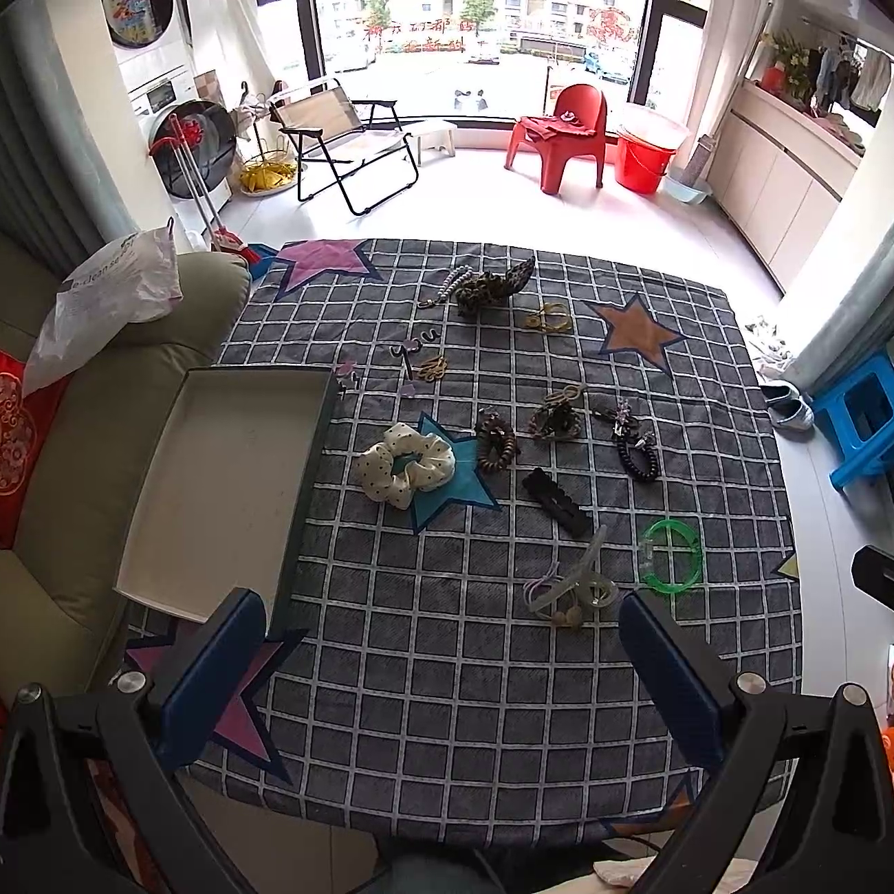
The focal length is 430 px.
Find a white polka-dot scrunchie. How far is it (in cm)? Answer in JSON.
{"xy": [434, 470], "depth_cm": 41.2}
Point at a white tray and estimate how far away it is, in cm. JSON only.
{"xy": [223, 500], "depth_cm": 42.4}
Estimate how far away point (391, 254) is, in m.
0.60
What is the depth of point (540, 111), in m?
1.80
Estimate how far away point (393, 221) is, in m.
1.55
